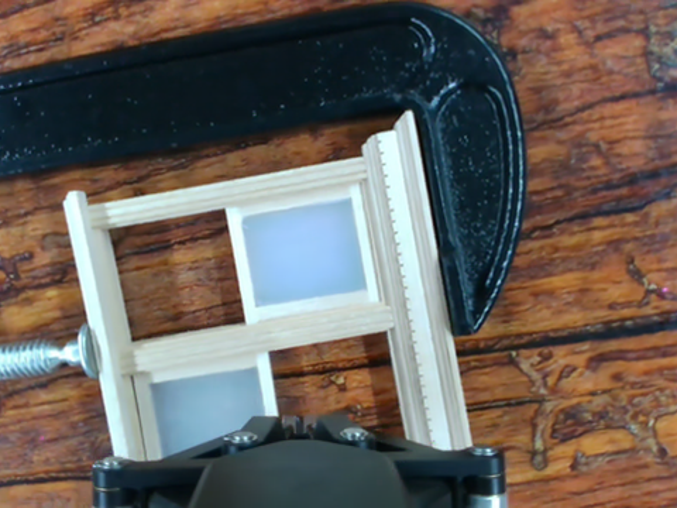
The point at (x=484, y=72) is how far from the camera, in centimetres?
26.1 cm.
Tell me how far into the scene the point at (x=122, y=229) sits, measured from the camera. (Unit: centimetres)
28.2 cm.
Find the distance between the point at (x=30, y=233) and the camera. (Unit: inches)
11.1 in.
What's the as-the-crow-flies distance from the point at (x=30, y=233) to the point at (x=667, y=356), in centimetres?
28.6 cm.
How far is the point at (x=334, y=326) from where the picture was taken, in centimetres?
26.9 cm.
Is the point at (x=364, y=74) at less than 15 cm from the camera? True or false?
False.
